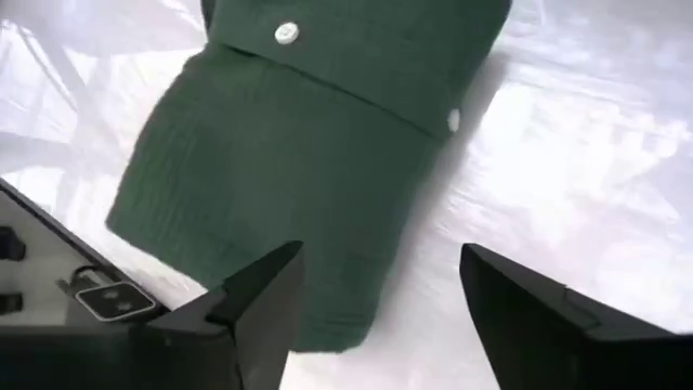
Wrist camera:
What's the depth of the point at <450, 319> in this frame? 210 mm
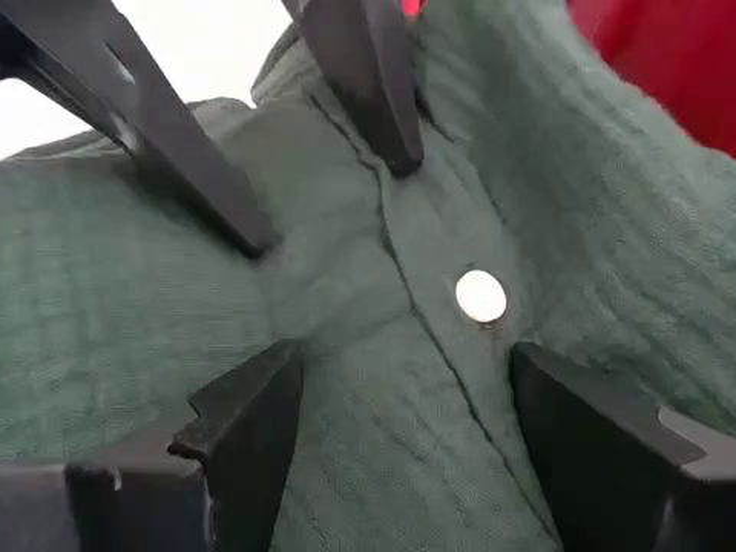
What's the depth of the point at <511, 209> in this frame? 124 mm
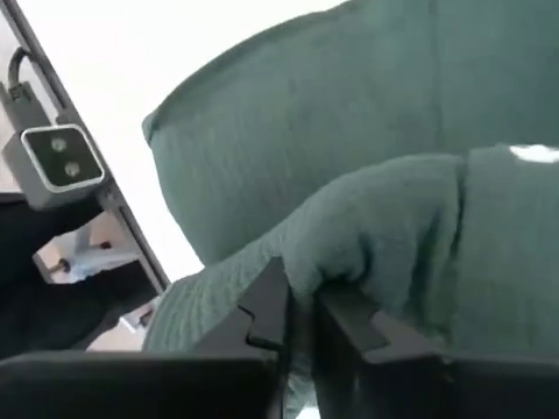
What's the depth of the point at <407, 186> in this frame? 101 mm
